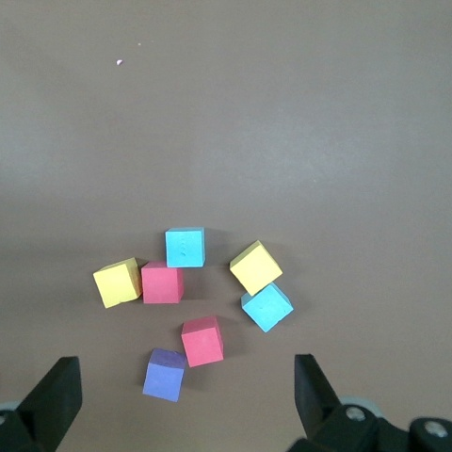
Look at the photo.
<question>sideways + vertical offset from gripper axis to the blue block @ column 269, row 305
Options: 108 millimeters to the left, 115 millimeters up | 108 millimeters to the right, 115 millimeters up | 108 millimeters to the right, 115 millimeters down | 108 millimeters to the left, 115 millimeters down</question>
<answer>108 millimeters to the right, 115 millimeters down</answer>
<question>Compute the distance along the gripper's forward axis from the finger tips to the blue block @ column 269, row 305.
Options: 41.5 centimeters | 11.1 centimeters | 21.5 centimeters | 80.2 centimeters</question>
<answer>41.5 centimeters</answer>
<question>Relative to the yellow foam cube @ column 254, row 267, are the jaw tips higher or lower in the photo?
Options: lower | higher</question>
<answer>lower</answer>
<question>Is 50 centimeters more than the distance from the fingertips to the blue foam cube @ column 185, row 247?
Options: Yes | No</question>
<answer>Yes</answer>
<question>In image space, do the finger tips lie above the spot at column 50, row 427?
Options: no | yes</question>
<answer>yes</answer>
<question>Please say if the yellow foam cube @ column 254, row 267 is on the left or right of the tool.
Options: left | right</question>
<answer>right</answer>
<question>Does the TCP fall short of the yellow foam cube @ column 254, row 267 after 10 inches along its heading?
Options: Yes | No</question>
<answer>Yes</answer>
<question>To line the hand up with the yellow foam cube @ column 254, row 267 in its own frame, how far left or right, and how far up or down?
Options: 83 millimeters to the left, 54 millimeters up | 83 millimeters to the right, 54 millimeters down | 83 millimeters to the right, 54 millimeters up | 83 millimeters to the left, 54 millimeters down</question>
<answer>83 millimeters to the right, 54 millimeters down</answer>
